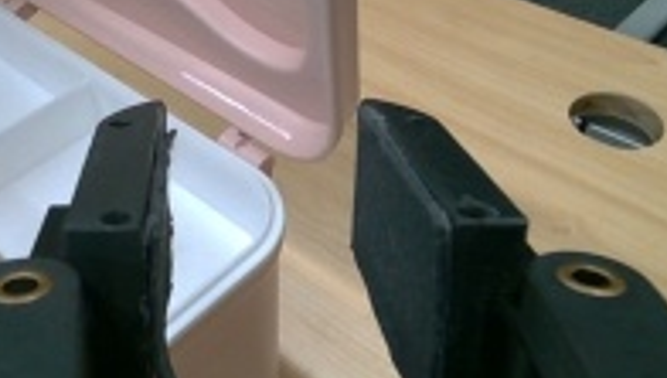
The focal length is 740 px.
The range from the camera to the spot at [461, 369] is 8.2 centimetres.
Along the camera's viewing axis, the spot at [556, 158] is 43.4 centimetres out.
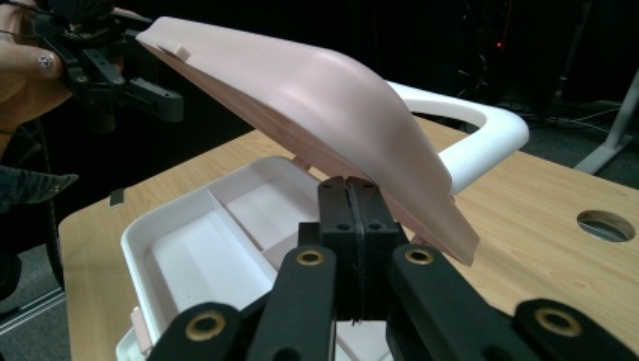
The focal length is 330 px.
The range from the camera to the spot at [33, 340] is 116.1 centimetres.
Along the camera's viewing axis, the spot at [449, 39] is 143.9 centimetres out.
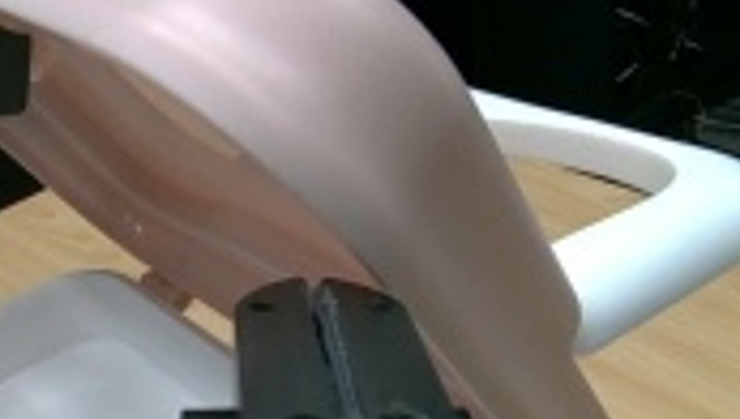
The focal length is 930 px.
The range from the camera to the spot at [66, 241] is 59.0 centimetres.
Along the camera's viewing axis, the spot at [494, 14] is 165.6 centimetres out.
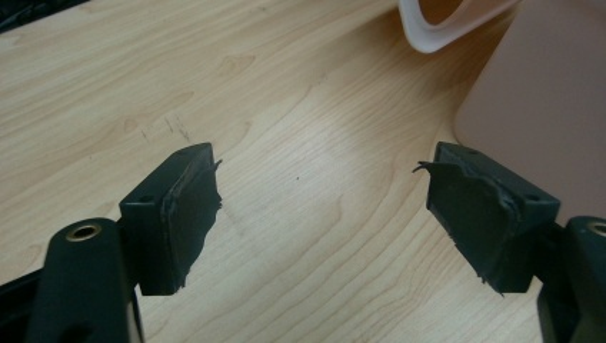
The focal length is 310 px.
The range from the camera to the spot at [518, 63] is 16.9 centimetres.
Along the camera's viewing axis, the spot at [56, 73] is 28.1 centimetres out.
